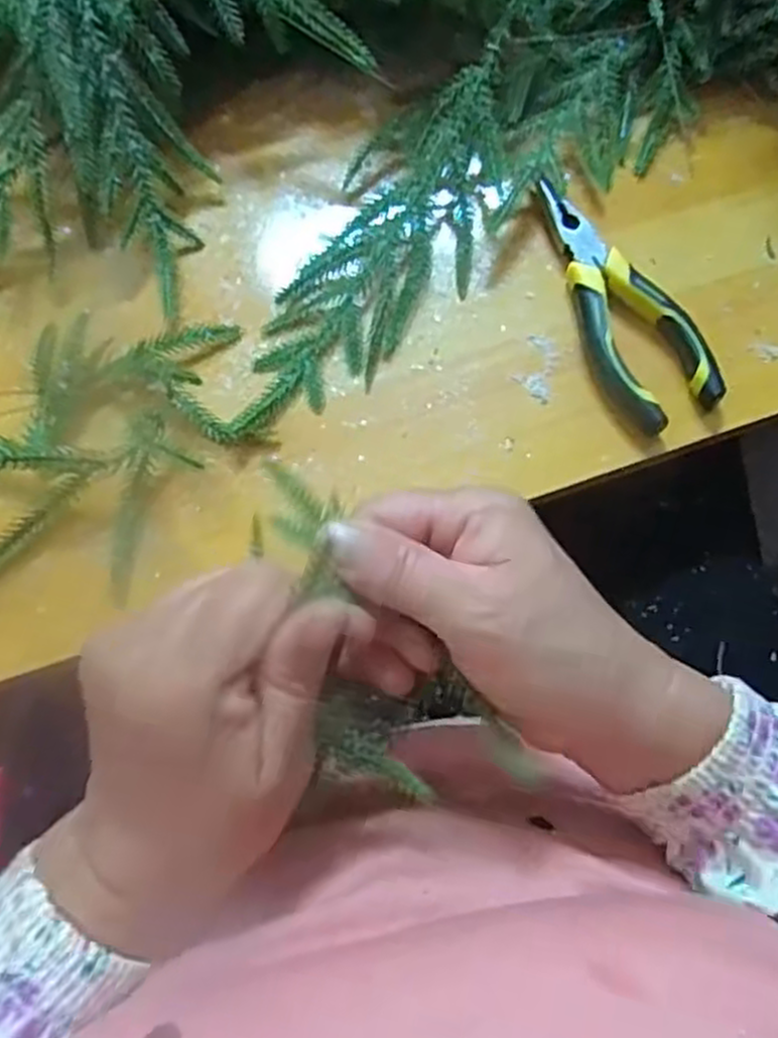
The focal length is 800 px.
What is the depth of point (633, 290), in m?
0.391
